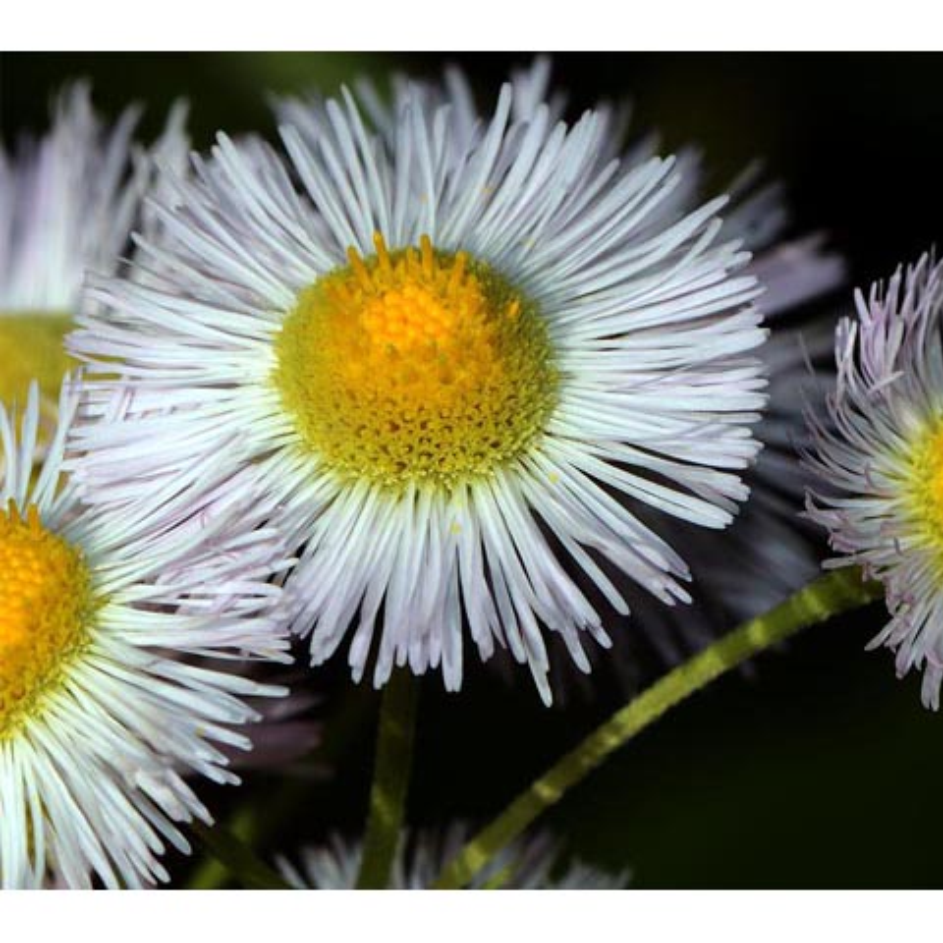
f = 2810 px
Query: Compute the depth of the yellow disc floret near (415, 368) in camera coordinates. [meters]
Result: 0.077m
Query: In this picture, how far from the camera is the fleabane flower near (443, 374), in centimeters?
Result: 7.7cm
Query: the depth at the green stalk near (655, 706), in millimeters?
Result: 76mm
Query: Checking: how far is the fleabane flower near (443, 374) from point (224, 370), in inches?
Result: 0.3in
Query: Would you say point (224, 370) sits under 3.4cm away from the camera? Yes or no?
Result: No
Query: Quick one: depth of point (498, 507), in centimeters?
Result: 7.7cm
